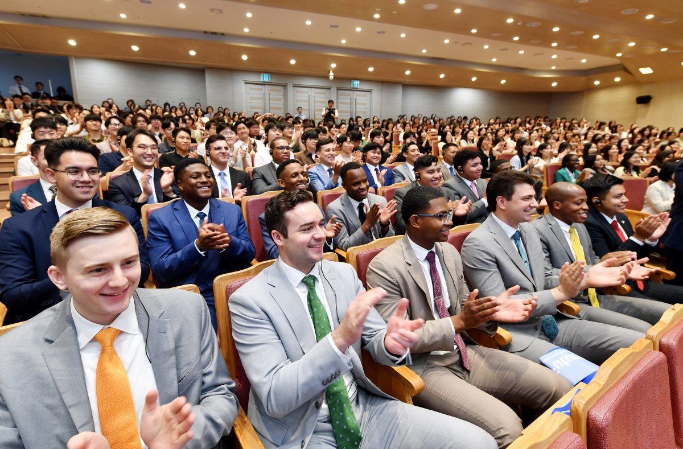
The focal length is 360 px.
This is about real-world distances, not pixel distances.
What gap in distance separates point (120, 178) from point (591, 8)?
32.0 ft

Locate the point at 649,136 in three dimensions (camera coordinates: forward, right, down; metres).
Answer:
(10.26, 8.69, -2.47)

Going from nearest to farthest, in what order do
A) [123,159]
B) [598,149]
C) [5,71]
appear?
[123,159], [598,149], [5,71]

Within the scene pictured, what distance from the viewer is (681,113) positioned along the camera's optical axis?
13914 mm

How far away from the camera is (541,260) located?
214 cm

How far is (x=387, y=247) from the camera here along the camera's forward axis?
1925 millimetres

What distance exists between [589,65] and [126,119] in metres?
17.1

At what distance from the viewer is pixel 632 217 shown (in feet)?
12.1

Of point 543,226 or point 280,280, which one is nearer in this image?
point 280,280

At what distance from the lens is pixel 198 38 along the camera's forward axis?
10.0 m

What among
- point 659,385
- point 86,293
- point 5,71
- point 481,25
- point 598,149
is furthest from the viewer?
point 5,71

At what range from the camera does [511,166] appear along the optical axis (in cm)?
525

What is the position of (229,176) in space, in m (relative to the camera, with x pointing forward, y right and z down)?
(3.58, -1.11, -0.48)

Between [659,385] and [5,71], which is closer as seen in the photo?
[659,385]

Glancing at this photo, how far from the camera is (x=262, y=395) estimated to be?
3.73 ft

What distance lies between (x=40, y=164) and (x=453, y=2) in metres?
7.59

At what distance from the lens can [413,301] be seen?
169cm

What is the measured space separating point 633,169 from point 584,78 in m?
14.2

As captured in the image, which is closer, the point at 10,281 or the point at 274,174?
the point at 10,281

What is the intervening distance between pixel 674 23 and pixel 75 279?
12738mm

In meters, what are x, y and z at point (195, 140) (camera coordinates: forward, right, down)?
(7.21, -2.89, -1.67)

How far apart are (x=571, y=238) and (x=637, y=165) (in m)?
4.08

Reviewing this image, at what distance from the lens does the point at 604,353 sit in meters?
1.89
